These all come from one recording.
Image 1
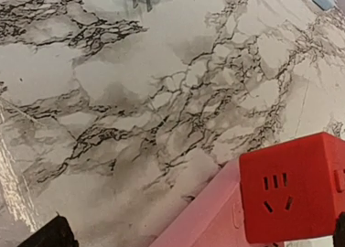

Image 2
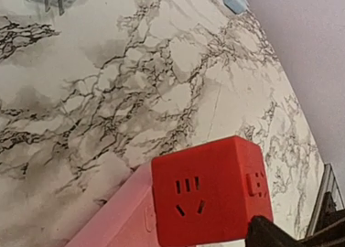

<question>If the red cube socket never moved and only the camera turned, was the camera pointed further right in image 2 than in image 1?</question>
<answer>yes</answer>
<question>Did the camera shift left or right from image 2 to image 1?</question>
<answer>left</answer>
